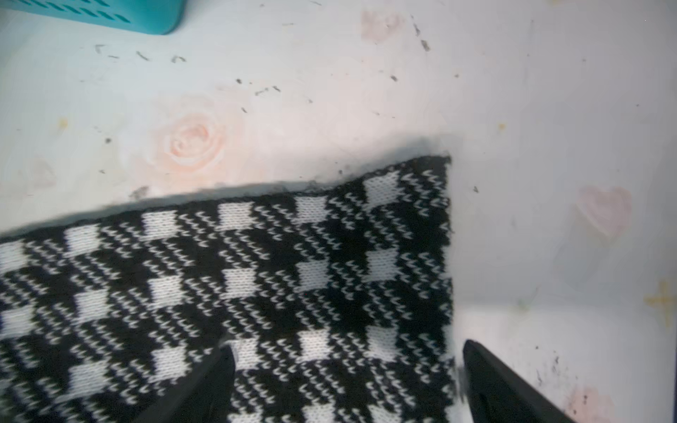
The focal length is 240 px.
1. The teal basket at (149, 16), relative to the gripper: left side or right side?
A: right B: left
B
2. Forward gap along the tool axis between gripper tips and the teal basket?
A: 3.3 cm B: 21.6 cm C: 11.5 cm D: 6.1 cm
C
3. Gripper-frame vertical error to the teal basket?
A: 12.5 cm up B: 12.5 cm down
A
